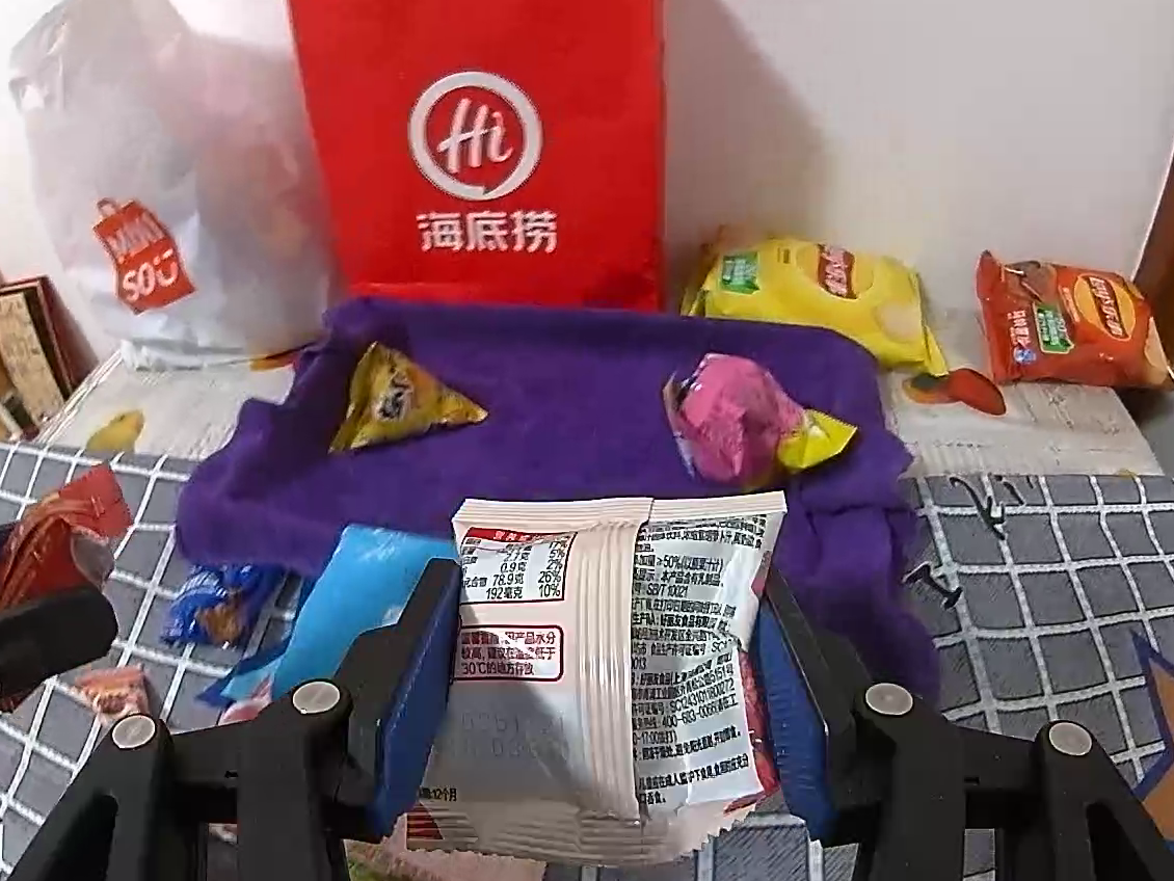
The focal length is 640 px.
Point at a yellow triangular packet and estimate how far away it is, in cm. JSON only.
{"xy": [399, 412], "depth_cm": 35.2}
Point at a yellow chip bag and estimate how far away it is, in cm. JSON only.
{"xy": [809, 293], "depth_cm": 41.9}
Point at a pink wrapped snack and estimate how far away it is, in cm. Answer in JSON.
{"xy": [731, 423], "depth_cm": 29.3}
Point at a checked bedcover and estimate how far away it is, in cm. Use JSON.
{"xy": [1100, 568], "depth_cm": 27.1}
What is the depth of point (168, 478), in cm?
33.8
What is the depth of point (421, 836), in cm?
8.7
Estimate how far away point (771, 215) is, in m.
0.473
